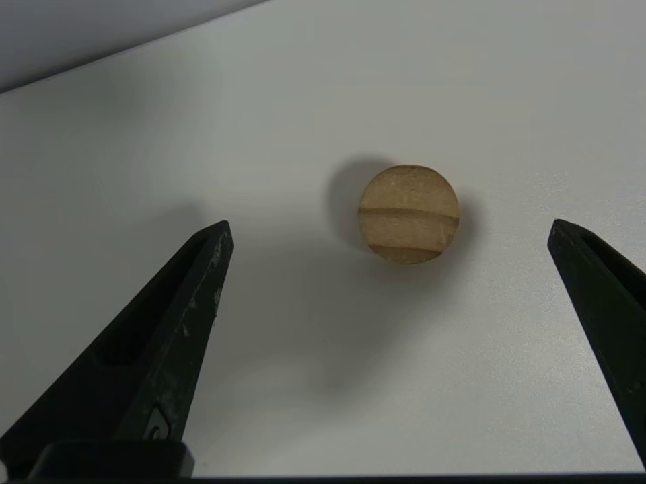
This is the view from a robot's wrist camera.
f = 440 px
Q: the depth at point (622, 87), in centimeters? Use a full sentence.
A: The distance from the camera to point (622, 87) is 15.5 centimeters.
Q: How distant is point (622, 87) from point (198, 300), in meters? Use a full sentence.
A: The 3D distance between point (198, 300) and point (622, 87) comes to 0.167 meters.
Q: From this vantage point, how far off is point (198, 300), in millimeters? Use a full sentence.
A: Point (198, 300) appears at a camera distance of 98 millimeters.
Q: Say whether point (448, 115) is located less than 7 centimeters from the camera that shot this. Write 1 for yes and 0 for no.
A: 0
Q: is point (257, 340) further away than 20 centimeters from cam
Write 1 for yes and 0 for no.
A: 0
